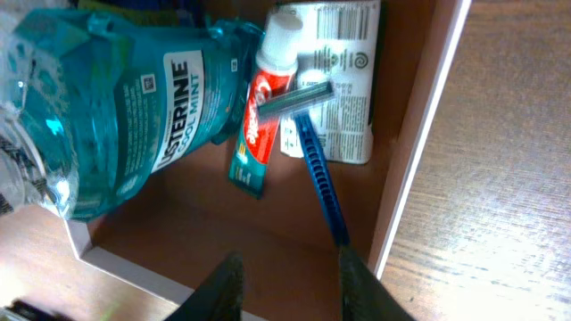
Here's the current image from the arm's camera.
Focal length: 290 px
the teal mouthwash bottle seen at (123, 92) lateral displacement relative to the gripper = Left: 5.0 cm.
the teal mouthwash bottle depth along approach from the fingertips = 1.9 cm.
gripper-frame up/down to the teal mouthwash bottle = Up: 5.3 cm.
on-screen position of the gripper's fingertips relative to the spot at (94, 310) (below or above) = Above.
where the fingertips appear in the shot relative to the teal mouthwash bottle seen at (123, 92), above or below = Below.
